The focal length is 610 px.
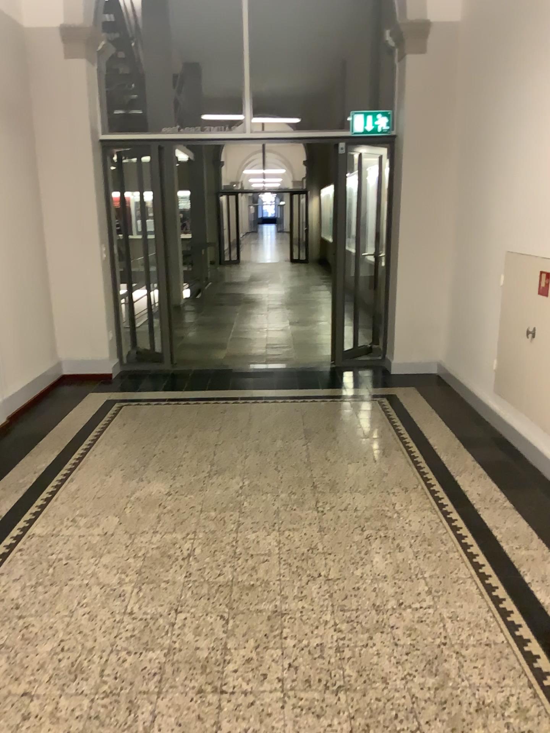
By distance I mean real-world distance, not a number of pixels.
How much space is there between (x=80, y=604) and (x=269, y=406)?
2.52 m

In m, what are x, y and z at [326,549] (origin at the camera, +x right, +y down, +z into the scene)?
(0.24, 0.87, 2.75)

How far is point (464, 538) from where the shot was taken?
111 inches

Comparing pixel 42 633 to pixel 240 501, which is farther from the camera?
pixel 240 501

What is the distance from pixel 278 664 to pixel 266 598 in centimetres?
36

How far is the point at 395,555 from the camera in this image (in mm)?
2689

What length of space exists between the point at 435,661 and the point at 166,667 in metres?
0.91

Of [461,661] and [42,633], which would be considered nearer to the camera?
[461,661]

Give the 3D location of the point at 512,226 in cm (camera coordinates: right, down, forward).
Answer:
(157, -87, 399)

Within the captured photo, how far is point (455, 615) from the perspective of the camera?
2279 millimetres

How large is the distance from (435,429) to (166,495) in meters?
1.94

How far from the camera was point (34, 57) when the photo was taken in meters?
4.87

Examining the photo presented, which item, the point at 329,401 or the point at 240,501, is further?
the point at 329,401

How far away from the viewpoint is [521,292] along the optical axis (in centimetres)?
391

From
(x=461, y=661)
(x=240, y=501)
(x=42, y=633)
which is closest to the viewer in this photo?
(x=461, y=661)

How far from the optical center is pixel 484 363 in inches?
171

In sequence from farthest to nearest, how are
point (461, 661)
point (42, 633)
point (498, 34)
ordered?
point (498, 34) → point (42, 633) → point (461, 661)

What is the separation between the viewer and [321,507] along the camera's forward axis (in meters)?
3.15

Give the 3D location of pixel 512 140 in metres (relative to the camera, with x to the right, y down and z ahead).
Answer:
(1.54, -1.41, 3.90)

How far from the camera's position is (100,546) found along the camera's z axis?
2770 mm

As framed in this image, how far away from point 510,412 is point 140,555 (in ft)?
8.55

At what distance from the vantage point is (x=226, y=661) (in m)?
2.06

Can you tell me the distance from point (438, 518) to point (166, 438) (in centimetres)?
190
